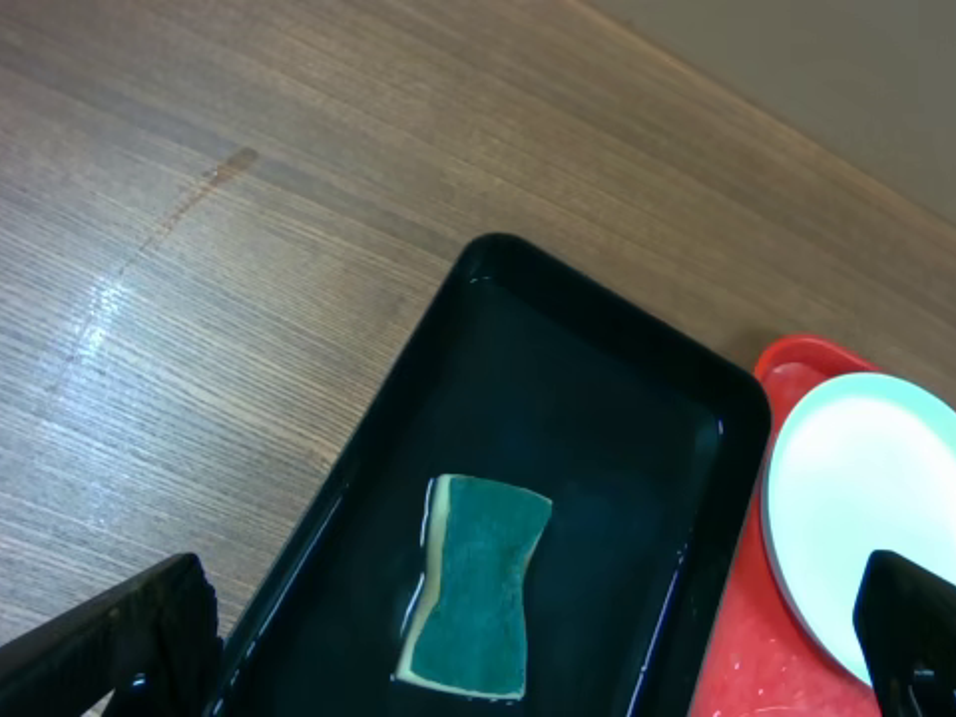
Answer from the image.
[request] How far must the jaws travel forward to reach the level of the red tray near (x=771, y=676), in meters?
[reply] Approximately 0.159 meters.
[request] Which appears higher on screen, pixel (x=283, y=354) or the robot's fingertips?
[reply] Pixel (x=283, y=354) is higher in the photo.
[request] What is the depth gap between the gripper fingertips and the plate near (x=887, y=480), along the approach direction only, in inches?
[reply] About 10.0 inches, forward only.
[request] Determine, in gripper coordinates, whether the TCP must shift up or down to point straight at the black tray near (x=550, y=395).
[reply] Go down.
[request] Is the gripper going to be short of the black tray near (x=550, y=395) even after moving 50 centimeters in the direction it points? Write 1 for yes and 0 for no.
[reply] 0
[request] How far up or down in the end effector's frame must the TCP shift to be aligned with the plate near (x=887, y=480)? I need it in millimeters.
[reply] The up/down move of the end effector in its own frame that lines it up with the plate near (x=887, y=480) is 171 millimeters down.
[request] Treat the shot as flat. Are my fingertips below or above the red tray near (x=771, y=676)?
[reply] The fingertips appear above the red tray near (x=771, y=676) in the shot.
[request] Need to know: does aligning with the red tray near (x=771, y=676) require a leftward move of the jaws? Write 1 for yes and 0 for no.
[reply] 0
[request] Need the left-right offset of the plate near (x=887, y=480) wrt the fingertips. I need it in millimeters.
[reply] 218 millimeters to the right.
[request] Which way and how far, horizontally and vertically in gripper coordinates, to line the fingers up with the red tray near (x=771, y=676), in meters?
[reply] Go 0.124 meters to the right and 0.224 meters down.
